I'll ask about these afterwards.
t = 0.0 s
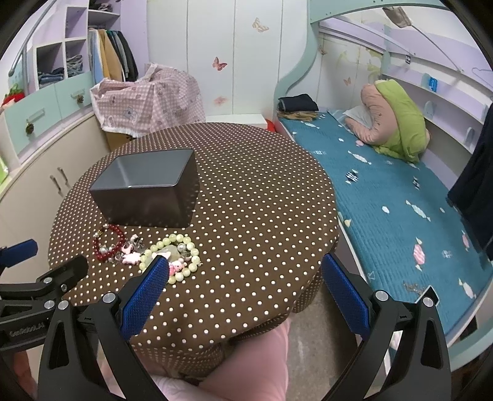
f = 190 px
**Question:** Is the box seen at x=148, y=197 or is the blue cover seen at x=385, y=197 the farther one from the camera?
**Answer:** the blue cover

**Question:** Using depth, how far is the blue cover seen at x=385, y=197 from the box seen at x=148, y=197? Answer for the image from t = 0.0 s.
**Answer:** approx. 96.2 cm

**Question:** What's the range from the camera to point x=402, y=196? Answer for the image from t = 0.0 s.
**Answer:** approx. 74.3 cm

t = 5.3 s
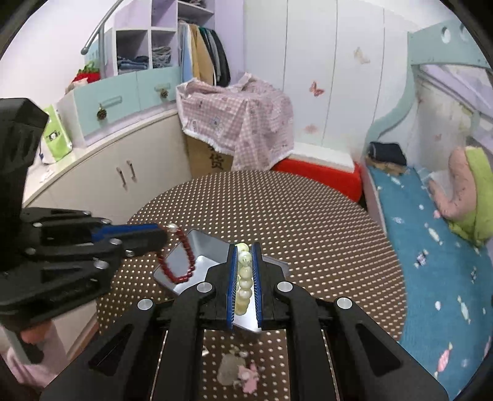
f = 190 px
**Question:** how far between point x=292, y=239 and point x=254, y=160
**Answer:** approx. 75.6 cm

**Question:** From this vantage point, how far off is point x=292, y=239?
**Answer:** approx. 33.9 cm

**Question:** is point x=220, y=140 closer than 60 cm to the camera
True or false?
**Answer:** false

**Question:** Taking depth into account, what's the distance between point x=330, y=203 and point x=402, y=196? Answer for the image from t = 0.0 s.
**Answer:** approx. 84.1 cm

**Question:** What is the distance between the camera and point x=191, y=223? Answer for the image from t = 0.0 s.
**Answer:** approx. 25.3 cm

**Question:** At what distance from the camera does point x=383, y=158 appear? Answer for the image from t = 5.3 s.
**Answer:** approx. 112.4 cm

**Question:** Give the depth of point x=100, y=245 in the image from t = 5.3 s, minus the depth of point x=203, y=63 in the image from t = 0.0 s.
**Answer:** -122.4 cm

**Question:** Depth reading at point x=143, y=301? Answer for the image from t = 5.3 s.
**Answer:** approx. 6.5 cm

